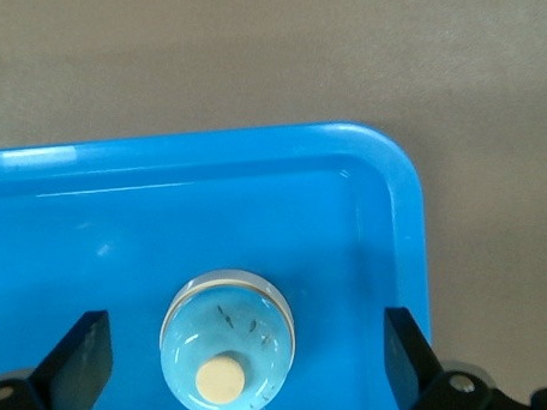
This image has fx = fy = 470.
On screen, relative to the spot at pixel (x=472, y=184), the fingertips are lower.
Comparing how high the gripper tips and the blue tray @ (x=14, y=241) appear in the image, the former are lower.
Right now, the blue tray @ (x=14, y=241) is 13.3 cm from the gripper tips.
